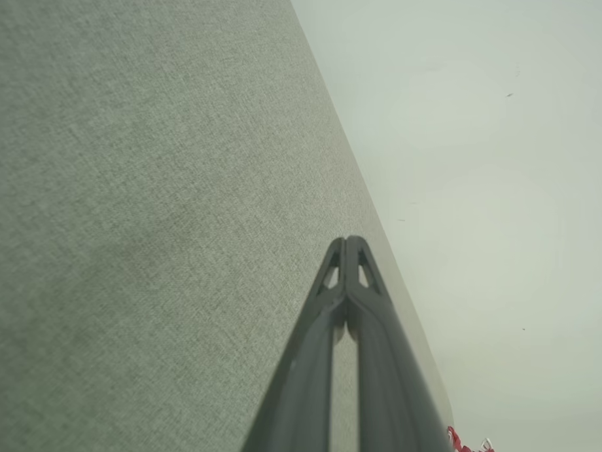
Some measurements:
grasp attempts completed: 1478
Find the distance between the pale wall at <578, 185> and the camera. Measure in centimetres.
approx. 52.3 cm
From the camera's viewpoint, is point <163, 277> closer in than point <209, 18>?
yes
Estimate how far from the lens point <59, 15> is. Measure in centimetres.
approx. 14.3 cm
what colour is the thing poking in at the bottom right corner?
It's mostly red.
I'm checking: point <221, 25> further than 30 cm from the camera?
no
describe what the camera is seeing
A closed dark grey gripper points at a large grey-green fabric-like surface, with a pale, lightly marked area to the right and a bit of something red in the bottom right corner.
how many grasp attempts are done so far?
1478 grasp attempts
